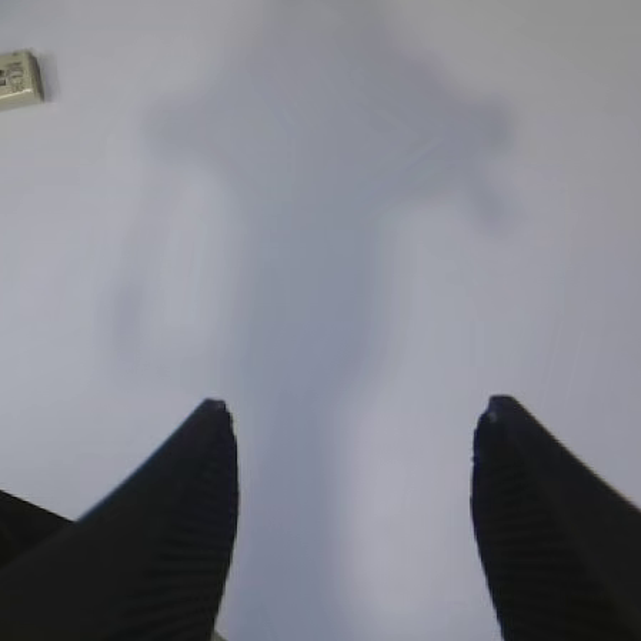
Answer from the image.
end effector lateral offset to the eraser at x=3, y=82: 0.156 m left
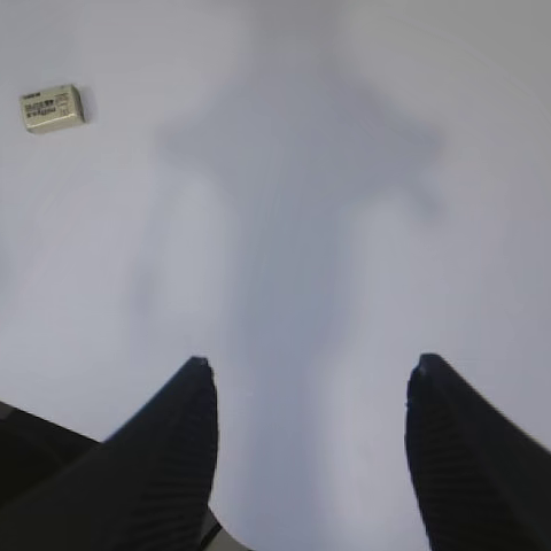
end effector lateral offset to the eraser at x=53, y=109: 0.147 m left
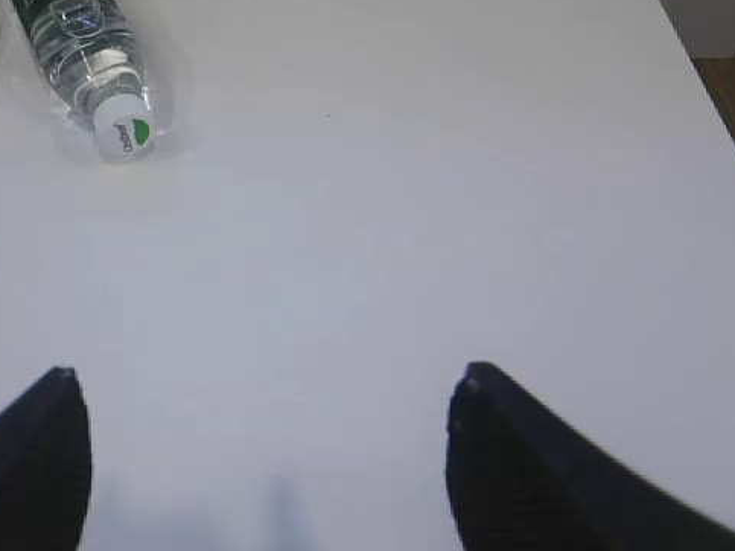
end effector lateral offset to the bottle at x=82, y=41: 0.098 m left
